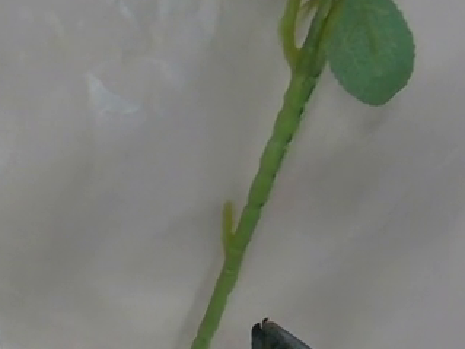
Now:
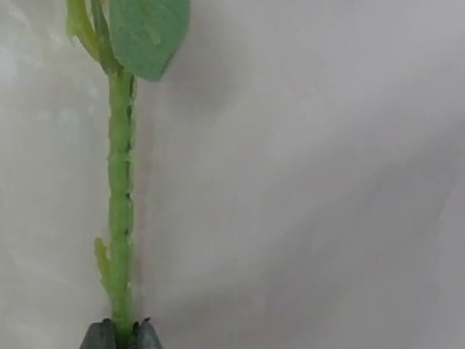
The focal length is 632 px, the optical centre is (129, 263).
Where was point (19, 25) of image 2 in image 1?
[128, 24]
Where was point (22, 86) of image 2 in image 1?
[124, 75]
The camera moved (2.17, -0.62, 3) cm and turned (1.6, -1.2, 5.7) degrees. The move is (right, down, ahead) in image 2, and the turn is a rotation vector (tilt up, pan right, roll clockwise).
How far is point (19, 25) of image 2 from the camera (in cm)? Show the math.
Same point in image 1: (128, 24)
Lens distortion: small
Without the rotation = (128, 24) rotated by (-1.6, 1.2, -5.7) degrees = (119, 45)
Disparity in x = 119 - 19 = 100 px
Pixels from centre = 119 - 129 = -10 px
Depth = (focal length * move right - pixels from centre * move ahead) / disparity = (632 * 2.17 - (-10) * 3) / 100 = (1371.44 - (-30)) / 100 = 1401.44 / 100 = 14.0 cm
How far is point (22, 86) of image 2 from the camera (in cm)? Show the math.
Same point in image 1: (124, 75)
Lens distortion: small
Without the rotation = (124, 75) rotated by (-1.6, 1.2, -5.7) degrees = (120, 95)
Disparity in x = 120 - 22 = 98 px
Pixels from centre = 120 - 129 = -9 px
Depth = (focal length * move right - pixels from centre * move ahead) / disparity = (632 * 2.17 - (-9) * 3) / 98 = (1371.44 - (-27)) / 98 = 1398.44 / 98 = 14.3 cm
